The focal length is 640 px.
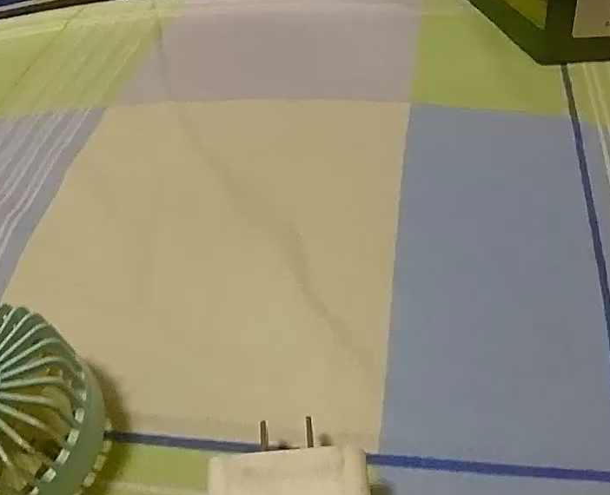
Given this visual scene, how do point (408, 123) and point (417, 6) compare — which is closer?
point (408, 123)

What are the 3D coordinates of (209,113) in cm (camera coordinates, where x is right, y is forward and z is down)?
(-4.4, 30.3, -6.5)

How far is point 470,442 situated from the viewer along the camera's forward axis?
181 millimetres

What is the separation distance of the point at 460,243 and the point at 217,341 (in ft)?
0.310

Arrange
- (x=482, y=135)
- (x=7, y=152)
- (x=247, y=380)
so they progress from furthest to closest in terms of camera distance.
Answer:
1. (x=7, y=152)
2. (x=482, y=135)
3. (x=247, y=380)

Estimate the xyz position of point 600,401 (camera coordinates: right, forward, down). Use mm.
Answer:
(93, 187, 45)

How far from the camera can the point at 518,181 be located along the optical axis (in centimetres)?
25.6

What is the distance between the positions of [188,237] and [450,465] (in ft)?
0.424

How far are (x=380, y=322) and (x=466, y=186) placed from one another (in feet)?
0.251

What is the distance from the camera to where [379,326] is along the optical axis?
8.35 inches

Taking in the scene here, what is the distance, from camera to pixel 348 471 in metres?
0.136

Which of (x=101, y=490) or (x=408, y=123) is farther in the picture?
(x=408, y=123)

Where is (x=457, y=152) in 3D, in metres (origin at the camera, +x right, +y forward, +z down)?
(0.064, 0.270, -0.042)

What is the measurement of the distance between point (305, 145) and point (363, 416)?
131 mm

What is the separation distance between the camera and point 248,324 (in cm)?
21.6

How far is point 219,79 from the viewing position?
322 mm

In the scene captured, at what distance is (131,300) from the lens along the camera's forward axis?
0.228 meters

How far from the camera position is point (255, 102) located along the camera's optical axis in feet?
1.000

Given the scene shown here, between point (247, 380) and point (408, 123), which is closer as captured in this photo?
point (247, 380)

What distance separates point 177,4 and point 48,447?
1.014ft

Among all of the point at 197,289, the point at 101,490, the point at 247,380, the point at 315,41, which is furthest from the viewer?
the point at 315,41

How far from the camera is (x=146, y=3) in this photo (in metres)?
0.399

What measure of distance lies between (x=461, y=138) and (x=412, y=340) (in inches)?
4.32
